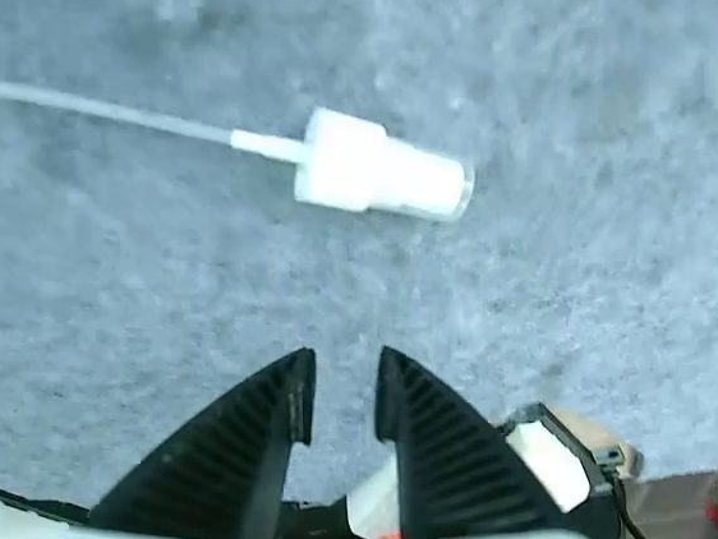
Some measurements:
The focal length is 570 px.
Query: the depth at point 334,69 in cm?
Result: 13.4 cm
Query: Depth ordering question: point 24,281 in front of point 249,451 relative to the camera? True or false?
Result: false
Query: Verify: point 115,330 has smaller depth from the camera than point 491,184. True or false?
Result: false
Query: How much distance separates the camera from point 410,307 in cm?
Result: 18.9 cm
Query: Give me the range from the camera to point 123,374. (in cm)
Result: 19.8 cm
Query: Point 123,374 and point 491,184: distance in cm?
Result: 13.7 cm
